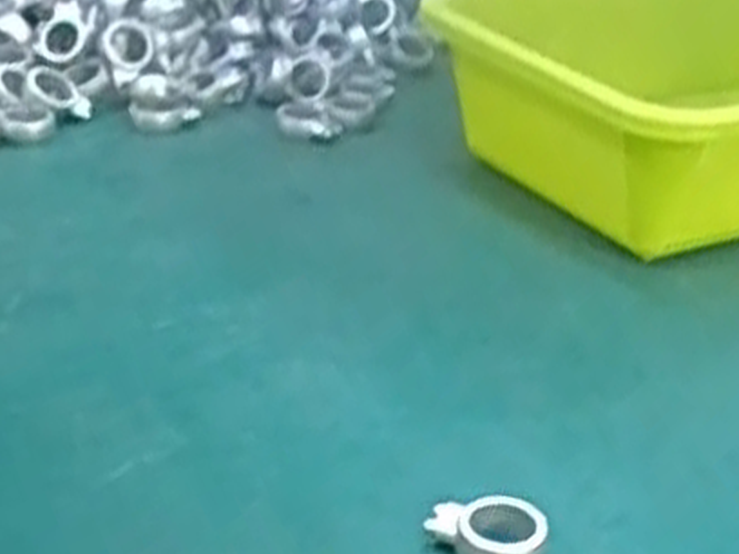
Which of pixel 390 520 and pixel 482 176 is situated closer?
pixel 390 520

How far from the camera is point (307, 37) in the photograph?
0.76 meters

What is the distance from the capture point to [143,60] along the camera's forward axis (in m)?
0.69

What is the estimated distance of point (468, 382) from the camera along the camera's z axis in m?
0.47

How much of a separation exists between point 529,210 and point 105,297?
8.01 inches

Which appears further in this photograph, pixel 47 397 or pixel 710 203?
pixel 710 203

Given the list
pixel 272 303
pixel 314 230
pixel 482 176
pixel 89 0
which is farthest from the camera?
pixel 89 0

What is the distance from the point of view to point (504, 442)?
0.43 metres

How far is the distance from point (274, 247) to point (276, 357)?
0.305 ft

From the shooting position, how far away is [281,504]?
1.307 feet

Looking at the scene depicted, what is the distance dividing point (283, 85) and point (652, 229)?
0.778 ft

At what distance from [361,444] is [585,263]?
0.18 m

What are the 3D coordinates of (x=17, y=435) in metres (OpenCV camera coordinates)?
(-0.109, 0.049, 0.426)

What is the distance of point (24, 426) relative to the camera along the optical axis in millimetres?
430

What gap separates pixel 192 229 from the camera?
0.57 m

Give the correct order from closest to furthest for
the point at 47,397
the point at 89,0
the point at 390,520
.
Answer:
the point at 390,520 < the point at 47,397 < the point at 89,0

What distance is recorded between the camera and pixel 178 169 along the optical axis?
629mm

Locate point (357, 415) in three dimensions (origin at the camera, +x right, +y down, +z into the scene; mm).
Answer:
(-4, 46, 440)

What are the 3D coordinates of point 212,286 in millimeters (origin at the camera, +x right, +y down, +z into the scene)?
(-61, 4, 528)

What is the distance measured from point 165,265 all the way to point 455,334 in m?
0.12

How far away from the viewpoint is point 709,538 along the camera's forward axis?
394mm

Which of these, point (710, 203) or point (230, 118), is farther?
point (230, 118)

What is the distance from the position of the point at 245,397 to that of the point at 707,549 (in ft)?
0.53
